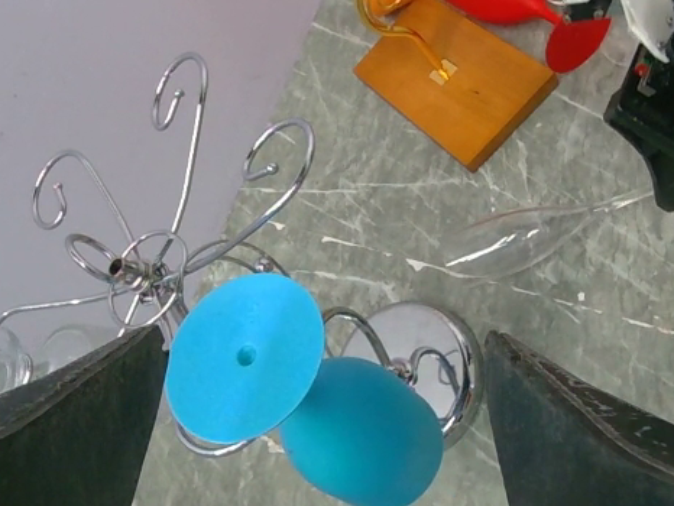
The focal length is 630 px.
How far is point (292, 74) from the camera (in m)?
0.816
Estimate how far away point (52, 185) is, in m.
0.627
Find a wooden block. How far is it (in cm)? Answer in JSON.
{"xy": [469, 110], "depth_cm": 62.7}
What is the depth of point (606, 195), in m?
0.546
